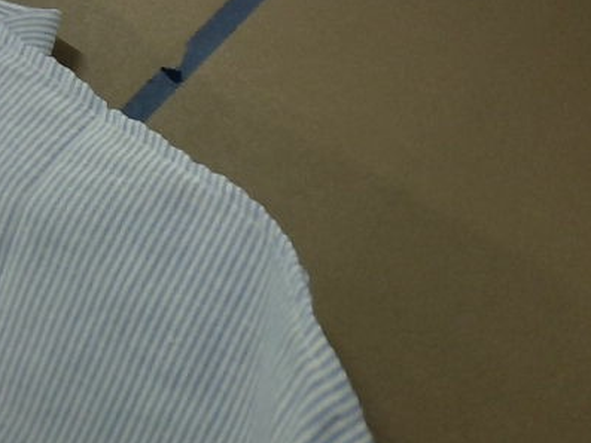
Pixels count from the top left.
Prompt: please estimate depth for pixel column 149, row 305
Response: The distance between the lens and pixel column 149, row 305 is 7.0 inches.

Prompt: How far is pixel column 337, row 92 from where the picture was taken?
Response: Seen from the camera, pixel column 337, row 92 lies at a depth of 8.4 inches.

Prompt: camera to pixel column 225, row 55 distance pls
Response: The estimated depth of pixel column 225, row 55 from the camera is 8.7 inches.

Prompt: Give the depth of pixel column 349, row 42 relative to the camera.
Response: Pixel column 349, row 42 is at a depth of 8.6 inches.

